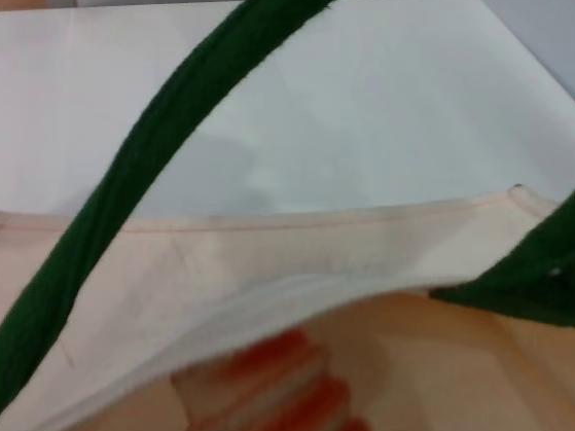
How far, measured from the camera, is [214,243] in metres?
0.403

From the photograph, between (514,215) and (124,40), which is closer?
(514,215)

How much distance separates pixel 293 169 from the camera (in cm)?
45.4

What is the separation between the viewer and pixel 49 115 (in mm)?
486

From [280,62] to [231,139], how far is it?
0.123m

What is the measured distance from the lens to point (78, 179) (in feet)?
1.418

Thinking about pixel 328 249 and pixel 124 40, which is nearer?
pixel 328 249

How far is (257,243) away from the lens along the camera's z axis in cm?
40.4

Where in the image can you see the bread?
(285,398)

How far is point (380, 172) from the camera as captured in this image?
0.458m

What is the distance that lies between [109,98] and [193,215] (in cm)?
15.3

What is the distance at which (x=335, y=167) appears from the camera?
1.505ft

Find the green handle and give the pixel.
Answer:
(151, 167)

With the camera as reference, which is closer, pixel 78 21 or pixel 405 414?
pixel 405 414

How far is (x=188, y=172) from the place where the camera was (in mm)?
450

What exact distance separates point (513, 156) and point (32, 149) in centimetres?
35.8

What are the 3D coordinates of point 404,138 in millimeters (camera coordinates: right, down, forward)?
(92, -60, 488)

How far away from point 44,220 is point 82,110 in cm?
12.4

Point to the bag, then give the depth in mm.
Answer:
(254, 259), 394 mm

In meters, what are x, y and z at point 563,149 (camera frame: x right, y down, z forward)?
(0.212, -0.051, 0.484)
